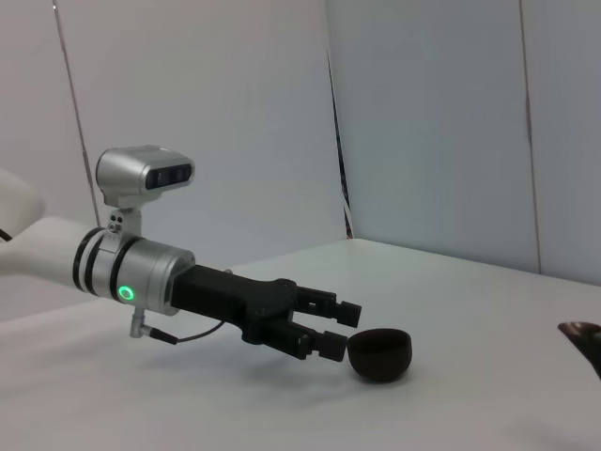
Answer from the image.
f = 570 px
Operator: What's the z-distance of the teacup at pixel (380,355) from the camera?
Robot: The teacup at pixel (380,355) appears at a camera distance of 42.5 cm.
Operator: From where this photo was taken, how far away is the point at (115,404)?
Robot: The distance between the lens and the point at (115,404) is 46.2 cm.
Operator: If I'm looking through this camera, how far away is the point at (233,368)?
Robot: In camera coordinates, the point at (233,368) has a depth of 50.3 cm.
